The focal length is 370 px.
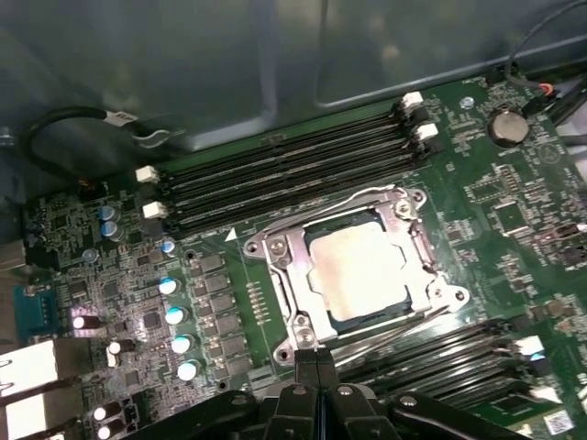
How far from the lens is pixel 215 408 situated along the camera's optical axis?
0.339 ft

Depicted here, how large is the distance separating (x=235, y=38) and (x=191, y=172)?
0.257 ft

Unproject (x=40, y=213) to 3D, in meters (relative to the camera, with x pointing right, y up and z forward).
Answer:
(-0.136, 0.006, 0.195)

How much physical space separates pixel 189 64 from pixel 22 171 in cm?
9.2

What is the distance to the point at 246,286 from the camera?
18.6cm

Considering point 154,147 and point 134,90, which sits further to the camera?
point 154,147

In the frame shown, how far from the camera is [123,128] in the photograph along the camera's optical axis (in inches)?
6.71

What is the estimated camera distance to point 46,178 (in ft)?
0.587

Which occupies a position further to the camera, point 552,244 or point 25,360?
point 552,244

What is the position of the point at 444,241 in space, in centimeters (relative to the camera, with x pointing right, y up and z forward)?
(8.1, -0.9, 19.3)

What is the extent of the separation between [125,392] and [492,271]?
0.194 meters

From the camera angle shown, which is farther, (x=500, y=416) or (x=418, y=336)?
(x=418, y=336)

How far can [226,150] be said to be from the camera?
205 millimetres

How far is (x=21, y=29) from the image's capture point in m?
0.114

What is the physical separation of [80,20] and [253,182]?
105mm

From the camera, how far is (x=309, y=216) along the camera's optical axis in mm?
192

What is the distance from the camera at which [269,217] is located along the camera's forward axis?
195 mm

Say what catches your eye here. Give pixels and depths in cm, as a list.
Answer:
- thin metal locking lever (409, 327): 17.9 cm
- cpu cover (282, 268): 18.5 cm
